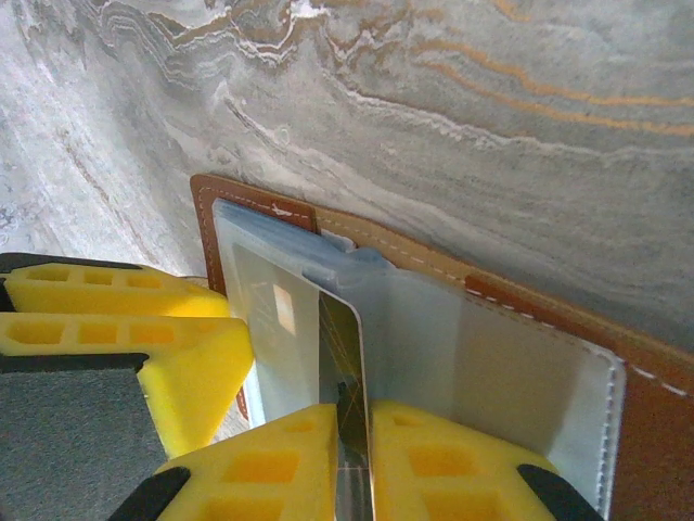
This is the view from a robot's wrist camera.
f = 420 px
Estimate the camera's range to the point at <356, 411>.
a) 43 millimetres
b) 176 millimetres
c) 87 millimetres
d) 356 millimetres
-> c) 87 millimetres
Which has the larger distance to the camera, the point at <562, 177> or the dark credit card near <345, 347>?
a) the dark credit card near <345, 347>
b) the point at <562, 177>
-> a) the dark credit card near <345, 347>
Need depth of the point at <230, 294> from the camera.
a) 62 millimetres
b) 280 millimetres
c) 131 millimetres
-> c) 131 millimetres
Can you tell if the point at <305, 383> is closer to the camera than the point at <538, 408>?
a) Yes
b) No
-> b) No
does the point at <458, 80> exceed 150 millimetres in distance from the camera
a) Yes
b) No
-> b) No
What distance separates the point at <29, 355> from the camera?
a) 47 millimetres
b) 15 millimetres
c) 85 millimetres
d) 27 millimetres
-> c) 85 millimetres
